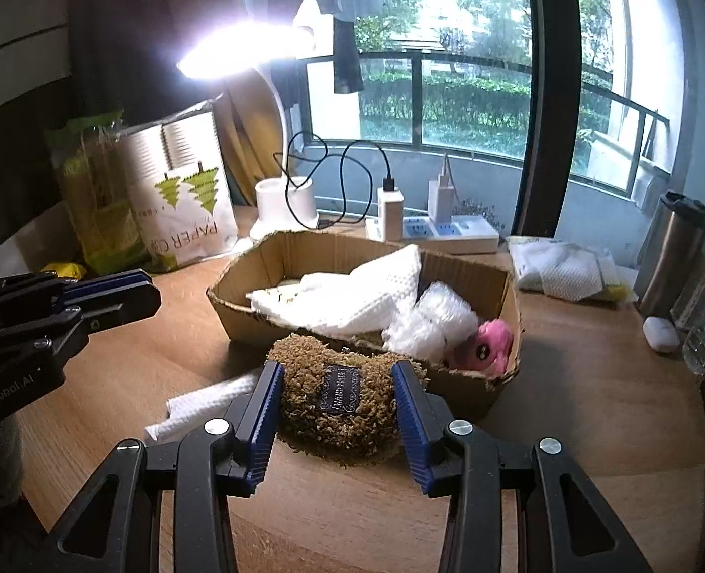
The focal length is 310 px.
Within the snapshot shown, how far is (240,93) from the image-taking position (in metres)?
0.391

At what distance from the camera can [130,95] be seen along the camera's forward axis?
13.32 inches

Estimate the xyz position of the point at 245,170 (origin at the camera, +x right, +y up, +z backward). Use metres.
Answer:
(-0.183, 0.203, -0.488)

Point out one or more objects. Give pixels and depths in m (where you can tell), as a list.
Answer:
- steel tumbler (673,255)
- earbud case (661,333)
- power strip (441,228): 0.421 m
- pink plush (489,345): 0.212 m
- brown fuzzy pouch (341,426): 0.103 m
- white waffle cloth (205,400): 0.205 m

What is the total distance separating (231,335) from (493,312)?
263 mm

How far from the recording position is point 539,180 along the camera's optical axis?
0.419 m

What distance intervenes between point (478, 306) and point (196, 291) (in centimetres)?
33.6

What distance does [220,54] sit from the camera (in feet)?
0.784

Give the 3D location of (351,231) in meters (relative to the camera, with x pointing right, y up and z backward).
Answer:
(-0.001, 0.084, -0.472)

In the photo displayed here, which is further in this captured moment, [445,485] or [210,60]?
[210,60]

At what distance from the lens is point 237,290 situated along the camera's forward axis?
0.300m

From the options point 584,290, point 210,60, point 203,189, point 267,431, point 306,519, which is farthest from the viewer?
point 203,189

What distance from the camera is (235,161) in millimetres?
481

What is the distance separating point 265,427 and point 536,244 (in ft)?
1.367

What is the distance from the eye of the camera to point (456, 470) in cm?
6.5

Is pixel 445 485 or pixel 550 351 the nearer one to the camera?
pixel 445 485

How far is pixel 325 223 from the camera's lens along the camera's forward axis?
1.594 feet

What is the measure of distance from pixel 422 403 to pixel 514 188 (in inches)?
70.86
